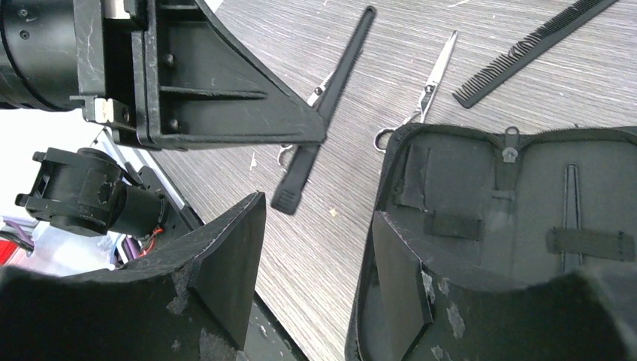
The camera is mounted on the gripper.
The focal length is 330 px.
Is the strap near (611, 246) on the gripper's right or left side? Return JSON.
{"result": "right"}
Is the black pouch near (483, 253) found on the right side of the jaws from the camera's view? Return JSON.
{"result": true}
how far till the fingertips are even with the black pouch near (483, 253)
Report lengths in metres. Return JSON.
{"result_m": 0.032}
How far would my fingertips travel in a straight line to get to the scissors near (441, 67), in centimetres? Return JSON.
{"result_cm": 24.9}
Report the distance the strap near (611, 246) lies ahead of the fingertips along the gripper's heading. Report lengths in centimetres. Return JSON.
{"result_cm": 1.6}
